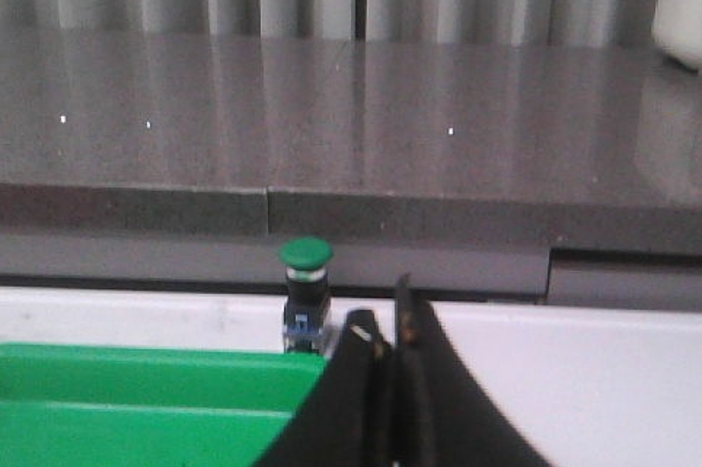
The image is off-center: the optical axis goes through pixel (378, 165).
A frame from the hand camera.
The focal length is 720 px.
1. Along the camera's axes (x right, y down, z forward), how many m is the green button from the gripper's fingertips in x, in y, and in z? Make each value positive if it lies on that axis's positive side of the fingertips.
(-0.056, 0.031, 0.389)
